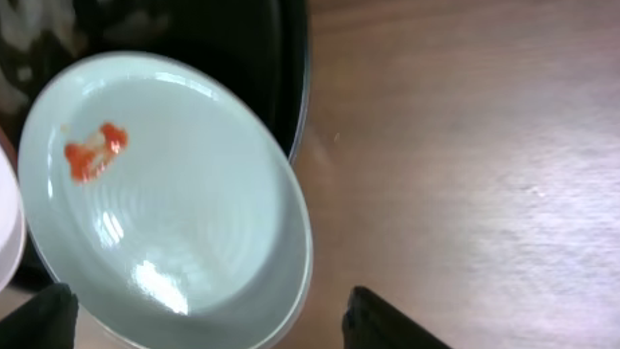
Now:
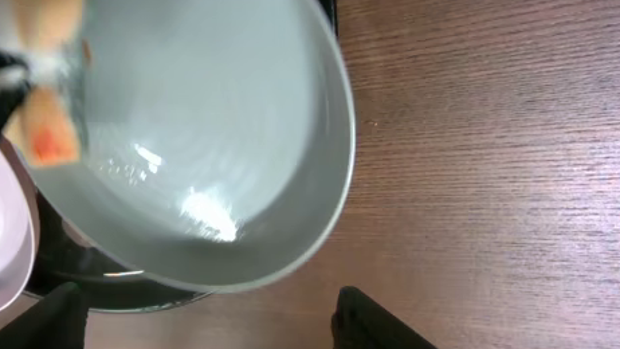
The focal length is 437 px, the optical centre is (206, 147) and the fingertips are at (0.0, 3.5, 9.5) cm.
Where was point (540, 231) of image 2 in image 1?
[462, 231]
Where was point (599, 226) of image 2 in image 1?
[506, 226]
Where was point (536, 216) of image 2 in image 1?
[459, 218]
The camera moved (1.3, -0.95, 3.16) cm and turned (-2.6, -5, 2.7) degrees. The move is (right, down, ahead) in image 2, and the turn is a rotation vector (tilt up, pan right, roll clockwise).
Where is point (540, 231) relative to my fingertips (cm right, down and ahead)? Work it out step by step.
In image 1: (462, 231)
Lens distortion: small
With the camera's turn undone = (462, 231) rotated by (2.6, 5, -2.7) degrees = (517, 201)
Parallax in y = 201 - 231 = -30 px
Pixels from centre = 201 - 147 = 54 px
Depth = (focal length * move down - pixels from centre * move ahead) / parallax = (437 * (-0.95) - 54 * 3.16) / (-30) = (-415.15 - 170.64) / (-30) = -585.79 / (-30) = 19.5 cm
Right of the camera ≈ 15.1 cm
Down from the camera ≈ 3.8 cm
Offset = (right, down, depth) - fingertips = (15.1, 3.8, 19.5) - (0.0, 3.5, 9.5) = (15.1, 0.3, 10.0) cm
If I closed now, would that point be between the fingertips? no
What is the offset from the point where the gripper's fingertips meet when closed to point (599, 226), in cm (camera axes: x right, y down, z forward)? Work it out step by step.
In image 1: (506, 226)
Lens distortion: small
With the camera's turn undone = (506, 226) rotated by (2.6, 5, -2.7) degrees = (567, 194)
Parallax in x = 567 - 599 = -32 px
Pixels from centre = 567 - 206 = 361 px
Depth = (focal length * move right - pixels from centre * move ahead) / parallax = (437 * 1.3 - 361 * 3.16) / (-32) = (568.1 - 1140.76) / (-32) = -572.66 / (-32) = 17.9 cm
Right of the camera ≈ 16.3 cm
Down from the camera ≈ 3.2 cm
Offset = (right, down, depth) - fingertips = (16.3, 3.2, 17.9) - (0.0, 3.5, 9.5) = (16.3, -0.3, 8.4) cm
If I closed now, would that point be between the fingertips? no
